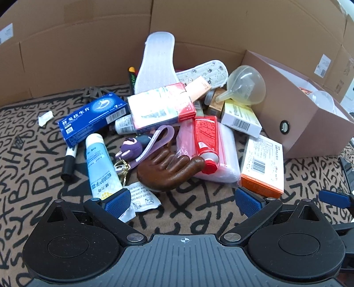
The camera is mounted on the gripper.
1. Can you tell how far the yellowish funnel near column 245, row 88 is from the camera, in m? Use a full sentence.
Looking through the camera, the yellowish funnel near column 245, row 88 is about 0.295 meters away.
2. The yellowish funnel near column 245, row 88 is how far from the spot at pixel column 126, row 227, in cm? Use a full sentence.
Going straight from the spot at pixel column 126, row 227 to the yellowish funnel near column 245, row 88 covers 31.4 centimeters.
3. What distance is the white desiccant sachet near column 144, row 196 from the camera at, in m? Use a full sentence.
The white desiccant sachet near column 144, row 196 sits 0.173 meters from the camera.
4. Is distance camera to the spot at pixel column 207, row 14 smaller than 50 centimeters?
Yes.
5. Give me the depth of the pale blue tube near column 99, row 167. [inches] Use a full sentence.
The distance from the camera to the pale blue tube near column 99, row 167 is 6.9 inches.
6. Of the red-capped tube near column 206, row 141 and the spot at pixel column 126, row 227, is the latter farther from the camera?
No.
